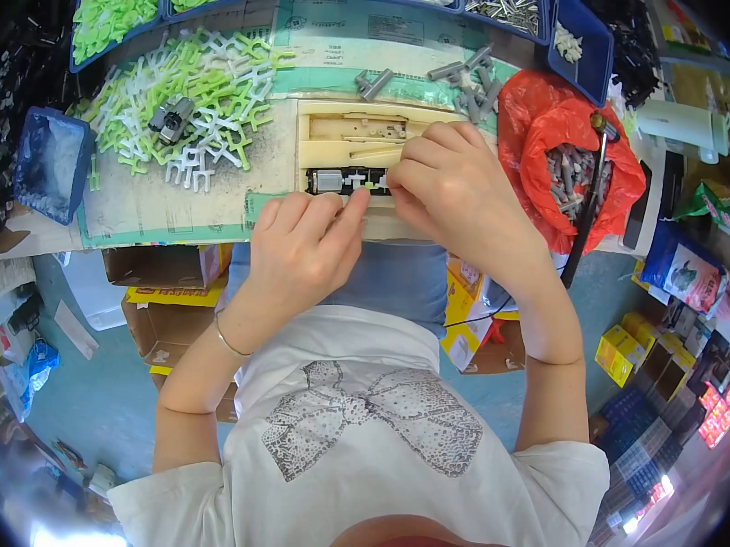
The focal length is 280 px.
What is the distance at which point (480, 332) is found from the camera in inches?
29.21

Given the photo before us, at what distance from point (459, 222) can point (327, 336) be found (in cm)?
22.2

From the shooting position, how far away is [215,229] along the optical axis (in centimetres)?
23.9

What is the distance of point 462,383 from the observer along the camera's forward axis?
1.48 meters

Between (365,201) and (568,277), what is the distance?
293 millimetres

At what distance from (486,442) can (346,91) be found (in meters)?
0.32

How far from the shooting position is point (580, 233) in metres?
0.28

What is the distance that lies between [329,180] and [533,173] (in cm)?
19.5

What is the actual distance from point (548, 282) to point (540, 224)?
11.8 centimetres

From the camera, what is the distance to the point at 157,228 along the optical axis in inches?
8.88

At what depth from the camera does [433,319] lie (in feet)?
1.37

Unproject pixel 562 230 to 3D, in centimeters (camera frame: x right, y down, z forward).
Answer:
(23.7, -5.1, 27.3)

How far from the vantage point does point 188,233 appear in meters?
0.24

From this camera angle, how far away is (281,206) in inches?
7.43

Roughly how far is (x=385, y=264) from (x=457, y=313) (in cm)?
58.8

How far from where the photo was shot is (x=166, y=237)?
232 mm

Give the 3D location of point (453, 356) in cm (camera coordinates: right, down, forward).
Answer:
(28.4, 26.4, 83.6)

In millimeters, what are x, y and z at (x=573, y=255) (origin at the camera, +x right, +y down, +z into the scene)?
(276, -24, 295)
